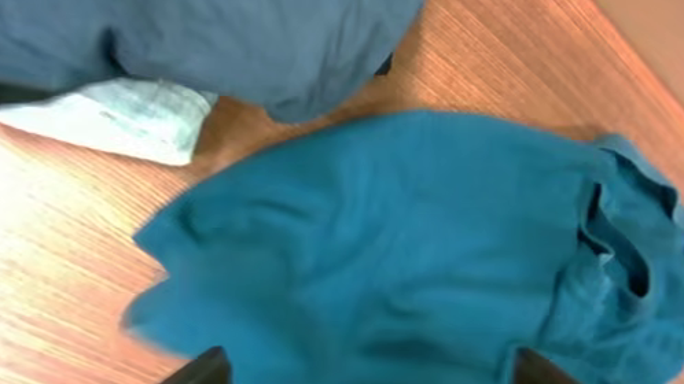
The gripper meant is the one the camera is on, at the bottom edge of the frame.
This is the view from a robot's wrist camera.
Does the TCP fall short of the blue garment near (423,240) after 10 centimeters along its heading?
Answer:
yes
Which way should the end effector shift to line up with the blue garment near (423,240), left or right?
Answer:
right
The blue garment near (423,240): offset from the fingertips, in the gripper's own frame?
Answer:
right: 3.7 centimeters, down: 9.3 centimeters, forward: 21.8 centimeters
